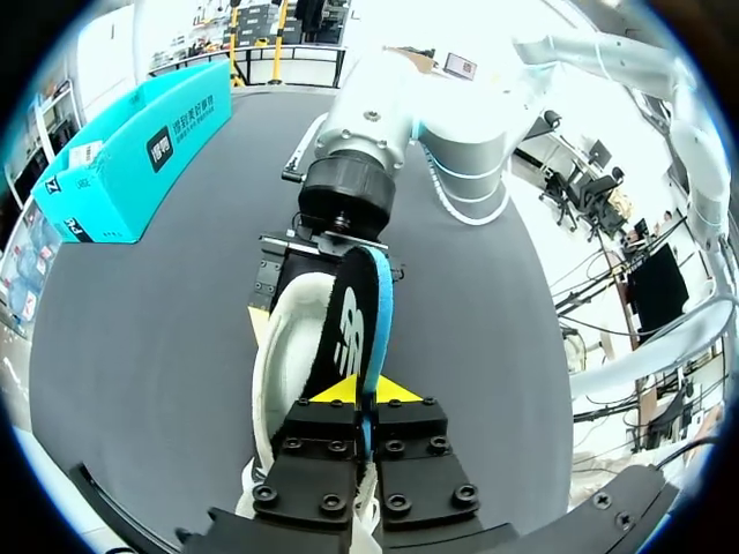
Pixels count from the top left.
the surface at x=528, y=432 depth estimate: 22.9 centimeters
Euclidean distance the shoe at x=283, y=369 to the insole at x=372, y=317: 10.7 centimeters
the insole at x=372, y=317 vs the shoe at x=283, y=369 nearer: the insole
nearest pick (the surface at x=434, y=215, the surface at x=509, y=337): the surface at x=509, y=337
